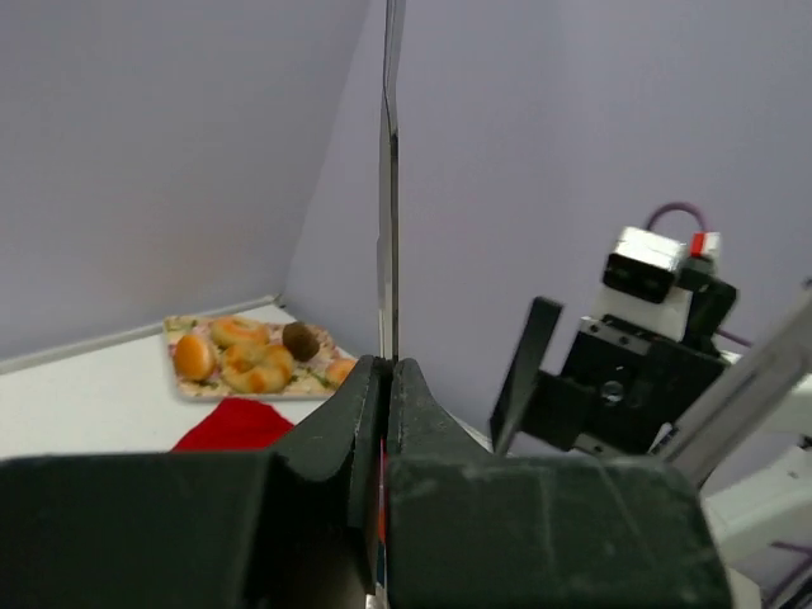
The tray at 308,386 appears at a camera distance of 815 mm.
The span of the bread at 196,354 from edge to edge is 66 mm.
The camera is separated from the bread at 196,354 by 713 mm.
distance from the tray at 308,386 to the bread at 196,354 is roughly 185 mm
